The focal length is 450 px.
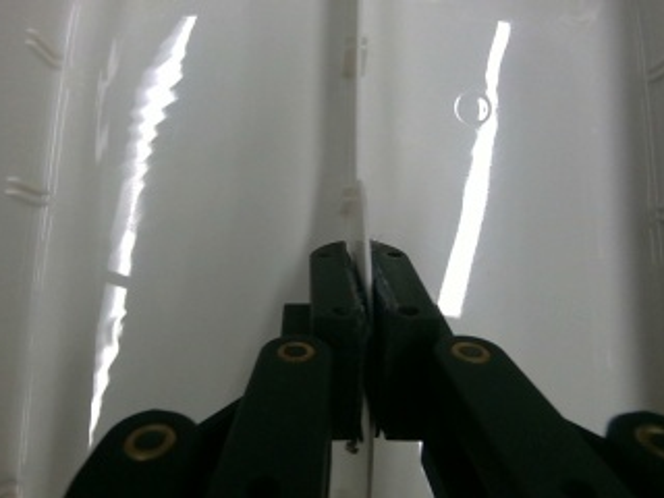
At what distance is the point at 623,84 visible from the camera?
0.642 feet

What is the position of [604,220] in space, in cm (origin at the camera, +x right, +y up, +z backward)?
(11.4, 1.2, -19.2)

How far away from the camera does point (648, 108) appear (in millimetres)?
189

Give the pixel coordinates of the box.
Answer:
[187, 208]

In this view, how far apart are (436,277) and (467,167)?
0.158ft

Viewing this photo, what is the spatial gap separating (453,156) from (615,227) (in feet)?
0.24

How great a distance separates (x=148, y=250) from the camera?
177mm

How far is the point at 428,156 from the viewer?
0.19 metres

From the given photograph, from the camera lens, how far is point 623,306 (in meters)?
0.19

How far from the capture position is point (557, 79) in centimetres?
19.7

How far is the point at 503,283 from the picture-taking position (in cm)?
18.6

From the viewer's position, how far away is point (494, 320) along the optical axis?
0.604 feet

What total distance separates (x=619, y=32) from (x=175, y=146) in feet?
0.64

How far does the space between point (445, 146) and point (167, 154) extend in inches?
4.53

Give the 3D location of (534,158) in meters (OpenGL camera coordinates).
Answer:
(0.085, 0.038, -0.193)
